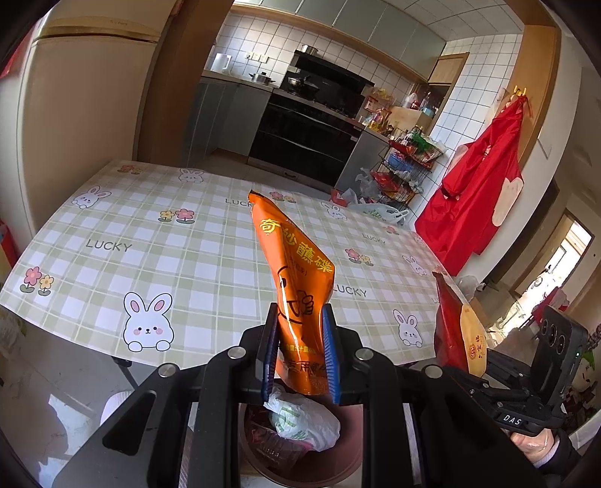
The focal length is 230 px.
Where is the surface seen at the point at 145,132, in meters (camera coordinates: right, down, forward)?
(-0.573, -0.417, 0.645)

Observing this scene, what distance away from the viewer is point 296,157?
214.1cm

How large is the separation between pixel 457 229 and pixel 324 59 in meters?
2.302

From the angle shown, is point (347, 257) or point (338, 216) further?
point (338, 216)

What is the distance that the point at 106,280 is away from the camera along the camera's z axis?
0.834ft

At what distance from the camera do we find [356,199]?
5.968 ft

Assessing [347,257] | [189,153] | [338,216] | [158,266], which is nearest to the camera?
[158,266]

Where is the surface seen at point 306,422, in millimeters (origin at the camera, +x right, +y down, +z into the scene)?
(10, 287, 291)

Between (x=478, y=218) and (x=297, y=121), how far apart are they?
1.705 m

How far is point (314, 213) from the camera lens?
68.9 centimetres

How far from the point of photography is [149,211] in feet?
1.342

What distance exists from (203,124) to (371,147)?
150.7 centimetres

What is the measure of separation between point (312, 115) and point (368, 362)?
2.184 metres

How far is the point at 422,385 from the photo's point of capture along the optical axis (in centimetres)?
6.2

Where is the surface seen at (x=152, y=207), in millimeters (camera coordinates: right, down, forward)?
(-317, -80, 422)

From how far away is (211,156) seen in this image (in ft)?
6.415

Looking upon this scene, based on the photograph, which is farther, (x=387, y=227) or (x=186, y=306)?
(x=387, y=227)

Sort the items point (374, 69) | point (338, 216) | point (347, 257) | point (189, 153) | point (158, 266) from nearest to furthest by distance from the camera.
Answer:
1. point (158, 266)
2. point (347, 257)
3. point (338, 216)
4. point (189, 153)
5. point (374, 69)

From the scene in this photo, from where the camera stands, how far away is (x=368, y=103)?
2.180 metres

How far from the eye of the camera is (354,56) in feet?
6.320

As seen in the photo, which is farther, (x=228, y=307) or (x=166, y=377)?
(x=228, y=307)

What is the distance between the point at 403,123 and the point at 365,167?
60.4 centimetres

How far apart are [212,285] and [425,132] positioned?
210.6 cm
